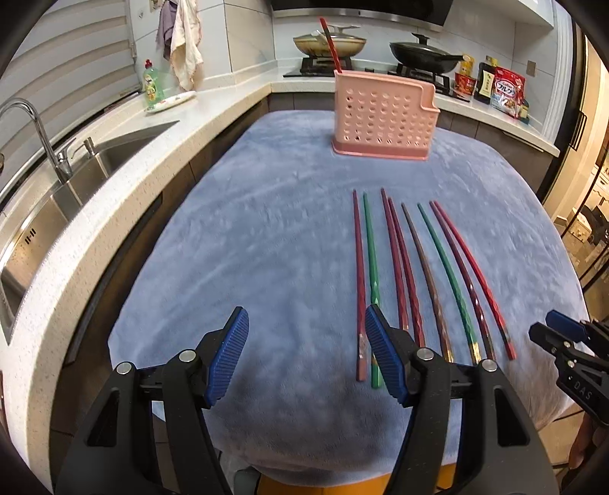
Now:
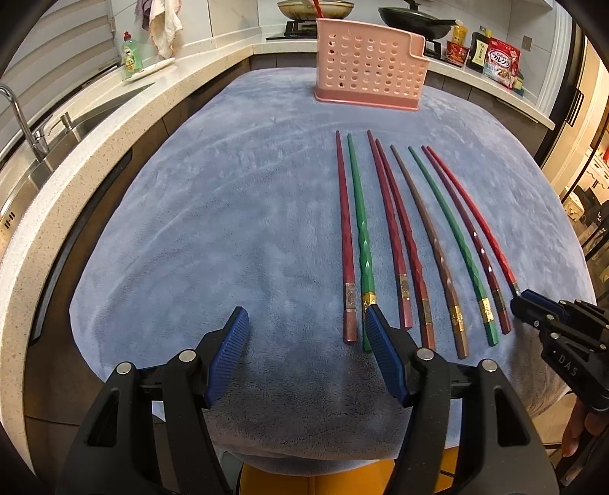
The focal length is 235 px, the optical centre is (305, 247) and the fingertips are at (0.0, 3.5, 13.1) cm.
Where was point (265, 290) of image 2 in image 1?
[295, 339]
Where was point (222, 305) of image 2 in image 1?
[260, 350]
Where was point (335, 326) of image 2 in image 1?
[350, 368]
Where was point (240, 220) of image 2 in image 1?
[272, 279]
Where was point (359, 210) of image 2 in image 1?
[372, 270]
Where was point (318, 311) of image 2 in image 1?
[337, 357]
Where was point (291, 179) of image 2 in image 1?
[315, 240]
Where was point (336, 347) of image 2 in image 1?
[350, 383]
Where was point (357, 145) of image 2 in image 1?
[372, 204]
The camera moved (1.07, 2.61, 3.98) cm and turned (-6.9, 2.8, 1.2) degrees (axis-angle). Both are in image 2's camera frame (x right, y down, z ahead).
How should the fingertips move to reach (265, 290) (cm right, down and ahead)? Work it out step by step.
In image 1: (295, 339)
Lens distortion: small
With the camera's turn undone = (295, 339) rotated by (6.9, -2.8, -1.2) degrees = (286, 308)
Shift in x = 286 − 265 = 21 px
Pixels from centre = 286 − 305 = -19 px
Depth = (focal length × move right − pixels from centre × move ahead) ÷ shift = (235 × 1.07 − (-19) × 3.98) ÷ 21 = (251.45 − (-75.62)) ÷ 21 = 327.07 ÷ 21 = 15.6 cm
Right of the camera ≈ -2.7 cm
Down from the camera ≈ 3.0 cm
Offset = (right, down, depth) − fingertips = (-2.7, 3.0, 15.6) − (0.0, 3.5, 13.1) = (-2.7, -0.5, 2.5) cm
Between the fingers? no
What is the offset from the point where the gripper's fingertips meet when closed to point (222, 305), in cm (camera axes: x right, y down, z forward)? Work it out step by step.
In image 1: (260, 350)
Lens distortion: small
With the camera's turn undone = (260, 350) rotated by (6.9, -2.8, -1.2) degrees = (252, 320)
Shift in x = 252 − 222 = 30 px
Pixels from centre = 252 − 305 = -53 px
Depth = (focal length × move right − pixels from centre × move ahead) ÷ shift = (235 × 1.07 − (-53) × 3.98) ÷ 30 = (251.45 − (-210.94)) ÷ 30 = 462.39 ÷ 30 = 15.4 cm
Right of the camera ≈ -5.8 cm
Down from the camera ≈ 4.1 cm
Offset = (right, down, depth) − fingertips = (-5.8, 4.1, 15.4) − (0.0, 3.5, 13.1) = (-5.8, 0.6, 2.3) cm
Between the fingers? no
